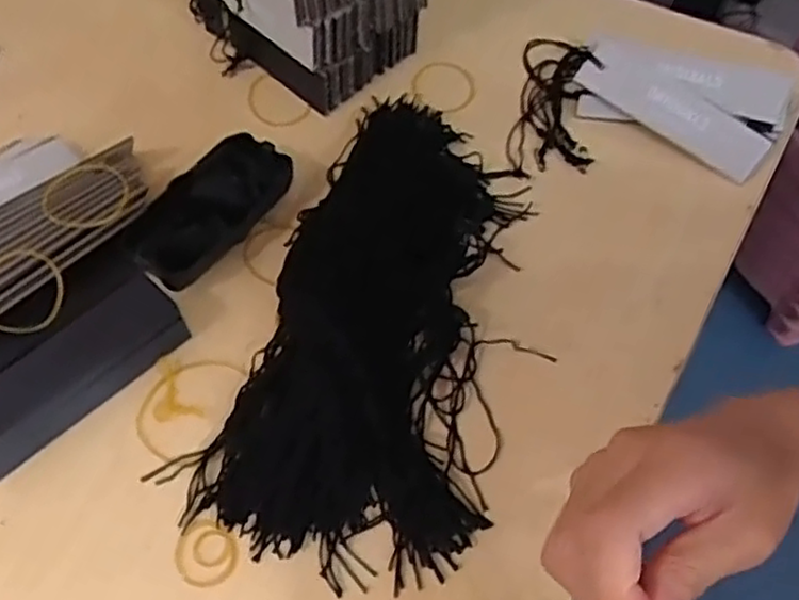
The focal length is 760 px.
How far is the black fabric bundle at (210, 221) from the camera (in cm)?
45.3
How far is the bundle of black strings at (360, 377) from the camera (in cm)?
42.4
